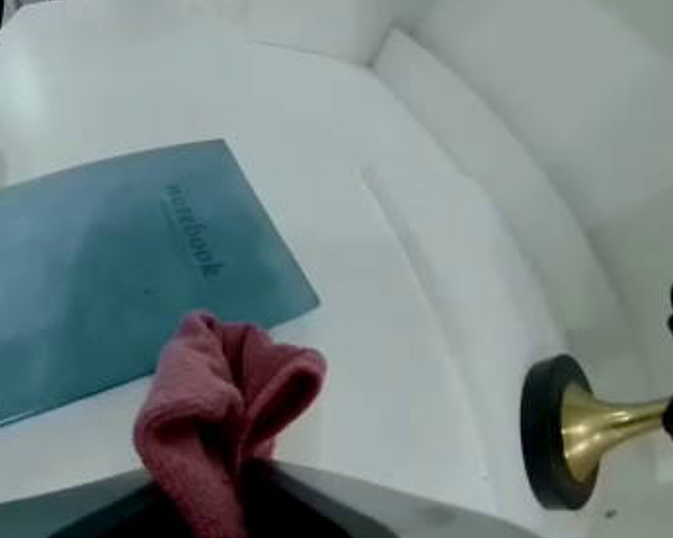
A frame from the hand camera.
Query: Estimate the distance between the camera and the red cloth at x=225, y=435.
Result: about 3.3 inches
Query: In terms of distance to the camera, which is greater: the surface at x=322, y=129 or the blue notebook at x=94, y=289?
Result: the surface at x=322, y=129
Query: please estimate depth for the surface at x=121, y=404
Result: about 3.9 inches
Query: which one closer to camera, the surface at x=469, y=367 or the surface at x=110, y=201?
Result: the surface at x=110, y=201
